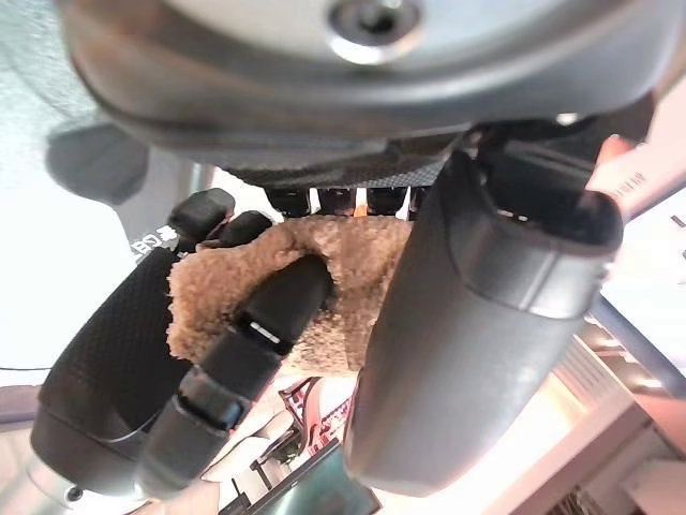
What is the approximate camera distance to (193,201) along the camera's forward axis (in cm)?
18.8

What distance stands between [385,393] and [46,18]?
1.038 ft

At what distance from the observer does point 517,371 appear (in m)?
0.067

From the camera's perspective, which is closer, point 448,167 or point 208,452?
point 448,167

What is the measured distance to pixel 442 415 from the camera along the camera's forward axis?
7.6 cm

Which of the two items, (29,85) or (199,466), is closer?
(199,466)

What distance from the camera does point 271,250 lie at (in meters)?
0.133

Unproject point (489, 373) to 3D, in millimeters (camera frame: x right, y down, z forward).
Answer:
(27, 22, 68)

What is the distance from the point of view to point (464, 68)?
0.044 meters

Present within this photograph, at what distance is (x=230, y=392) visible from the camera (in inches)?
4.51

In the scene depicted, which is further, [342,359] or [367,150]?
[342,359]

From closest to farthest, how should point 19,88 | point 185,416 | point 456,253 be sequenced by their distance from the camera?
point 456,253 → point 185,416 → point 19,88

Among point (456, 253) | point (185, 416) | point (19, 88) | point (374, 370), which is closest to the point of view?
point (456, 253)

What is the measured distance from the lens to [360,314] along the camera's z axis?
14.1 centimetres

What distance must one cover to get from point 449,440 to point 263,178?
79mm

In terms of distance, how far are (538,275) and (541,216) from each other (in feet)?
0.039

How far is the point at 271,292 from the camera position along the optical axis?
0.126 m

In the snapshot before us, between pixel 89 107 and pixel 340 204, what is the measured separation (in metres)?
0.279

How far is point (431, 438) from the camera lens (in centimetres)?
8.0

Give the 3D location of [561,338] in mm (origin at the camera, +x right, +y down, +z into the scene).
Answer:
(39, 13, 63)

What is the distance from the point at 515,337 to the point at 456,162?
35 mm

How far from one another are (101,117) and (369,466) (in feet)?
1.155

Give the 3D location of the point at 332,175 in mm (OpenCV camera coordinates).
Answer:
(-6, -23, 81)
